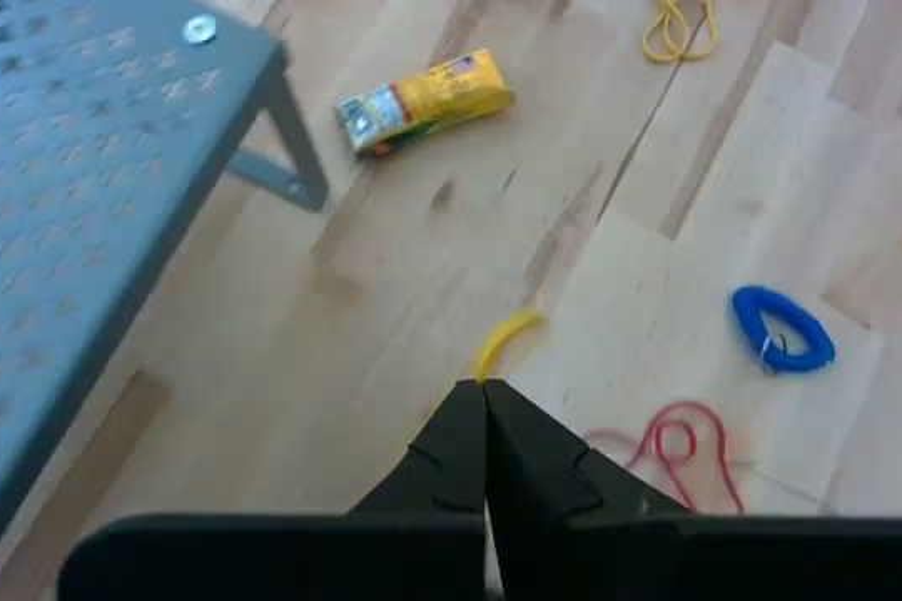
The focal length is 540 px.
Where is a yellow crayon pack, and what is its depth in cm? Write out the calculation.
Location: (460, 90)
Edges: (348, 133), (500, 75)
Apparent span = √((500 - 348)² + (133 - 75)²) = 163 px
Physical span ≈ 9.0 cm
Depth = focal length × physical span / apparent span = 540 × 9.0 / 163 = 29.8 cm
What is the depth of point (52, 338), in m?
0.14
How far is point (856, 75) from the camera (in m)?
0.34
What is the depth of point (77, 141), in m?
0.16
